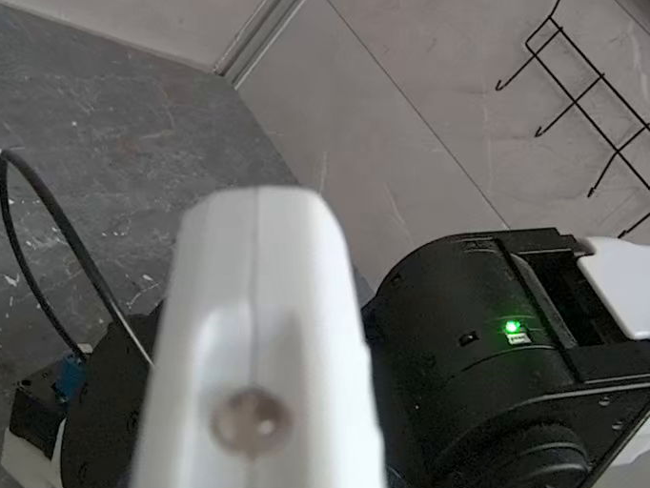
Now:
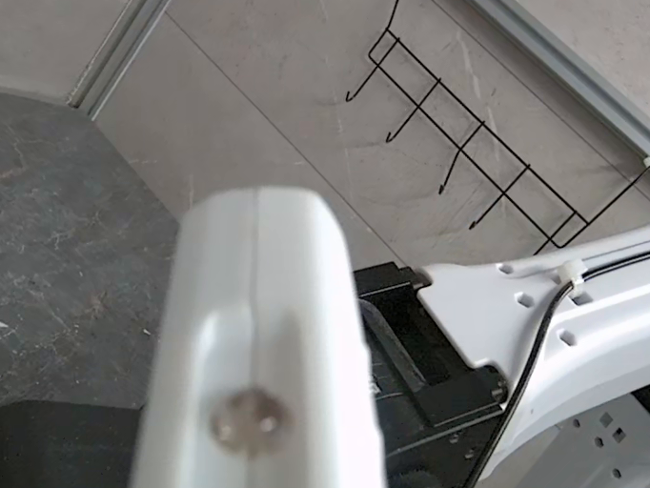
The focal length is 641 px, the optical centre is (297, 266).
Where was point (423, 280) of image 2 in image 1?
moved
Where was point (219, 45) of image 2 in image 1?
[369, 23]
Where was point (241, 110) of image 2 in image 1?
[384, 90]
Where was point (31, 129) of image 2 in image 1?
[182, 93]
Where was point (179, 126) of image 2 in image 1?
[319, 102]
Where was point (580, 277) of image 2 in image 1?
moved
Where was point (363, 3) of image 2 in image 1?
out of view
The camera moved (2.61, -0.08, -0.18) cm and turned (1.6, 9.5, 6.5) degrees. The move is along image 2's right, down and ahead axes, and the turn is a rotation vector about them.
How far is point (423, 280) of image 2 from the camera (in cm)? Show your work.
In image 1: it moved, so can't triangulate
Estimated depth: about 23.2 cm
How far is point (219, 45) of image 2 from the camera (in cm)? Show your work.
In image 1: (369, 23)
Lens distortion: small, but non-square pixels can throw off triangulation
Estimated depth: about 93.2 cm
